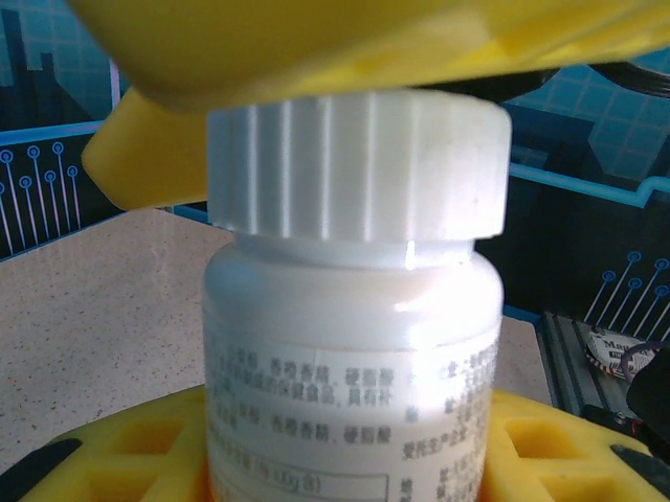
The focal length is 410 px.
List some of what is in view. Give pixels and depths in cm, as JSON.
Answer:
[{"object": "ribbed white cap", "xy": [356, 162], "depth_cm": 4.5}, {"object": "white bottle", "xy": [351, 345], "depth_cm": 4.6}]

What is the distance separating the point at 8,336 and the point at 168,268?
20.3 centimetres

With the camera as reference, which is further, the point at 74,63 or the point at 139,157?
the point at 74,63

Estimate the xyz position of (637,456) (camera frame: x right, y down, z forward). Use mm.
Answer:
(44, 30, 59)

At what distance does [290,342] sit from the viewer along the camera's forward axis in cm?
4.7

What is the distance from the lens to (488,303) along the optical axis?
0.06 m

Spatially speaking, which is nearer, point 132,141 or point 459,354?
point 459,354

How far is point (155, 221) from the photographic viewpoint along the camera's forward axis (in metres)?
0.71

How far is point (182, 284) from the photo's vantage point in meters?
0.55

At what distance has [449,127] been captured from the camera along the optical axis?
0.05m

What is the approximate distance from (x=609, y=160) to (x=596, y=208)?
68 mm

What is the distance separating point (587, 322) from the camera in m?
0.64

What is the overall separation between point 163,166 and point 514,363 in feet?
1.74

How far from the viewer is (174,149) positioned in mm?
95

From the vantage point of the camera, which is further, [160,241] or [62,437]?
[160,241]

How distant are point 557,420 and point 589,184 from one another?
607 millimetres

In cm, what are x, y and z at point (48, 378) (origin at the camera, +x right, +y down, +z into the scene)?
(-27.0, 12.0, 37.9)

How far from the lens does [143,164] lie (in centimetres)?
9.4
